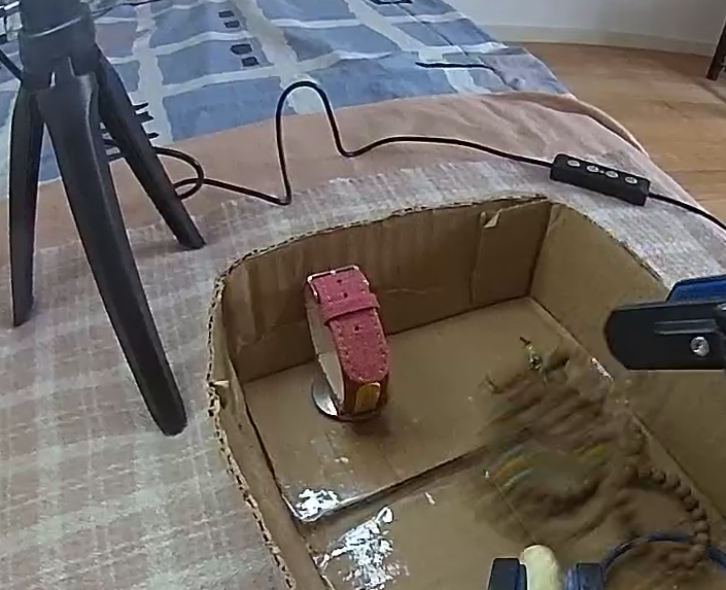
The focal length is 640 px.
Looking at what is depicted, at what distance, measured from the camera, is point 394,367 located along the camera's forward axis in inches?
11.09

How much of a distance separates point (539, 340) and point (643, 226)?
0.147 metres

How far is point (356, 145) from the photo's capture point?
45.2cm

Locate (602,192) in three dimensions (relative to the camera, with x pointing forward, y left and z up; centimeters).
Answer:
(41.2, -16.0, 7.5)

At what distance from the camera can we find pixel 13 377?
11.54 inches

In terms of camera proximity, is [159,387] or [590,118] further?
[590,118]

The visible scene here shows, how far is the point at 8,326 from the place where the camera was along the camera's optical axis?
323mm

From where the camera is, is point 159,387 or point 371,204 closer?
point 159,387

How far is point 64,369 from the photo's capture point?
0.297 m

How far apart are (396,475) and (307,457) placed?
0.037 m

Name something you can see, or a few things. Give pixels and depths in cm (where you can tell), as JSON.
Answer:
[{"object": "brown bead strand", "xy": [573, 455]}, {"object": "red watch", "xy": [351, 342], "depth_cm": 22.4}, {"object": "black tripod", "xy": [95, 181], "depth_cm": 23.9}]

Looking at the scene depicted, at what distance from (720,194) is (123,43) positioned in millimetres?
1070

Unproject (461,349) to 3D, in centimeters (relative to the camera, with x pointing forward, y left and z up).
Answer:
(28.9, -4.5, -2.5)

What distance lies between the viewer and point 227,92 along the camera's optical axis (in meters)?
0.581

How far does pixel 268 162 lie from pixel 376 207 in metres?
0.097

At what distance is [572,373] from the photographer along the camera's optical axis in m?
0.276

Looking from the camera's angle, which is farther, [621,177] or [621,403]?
[621,177]

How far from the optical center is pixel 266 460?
9.39 inches
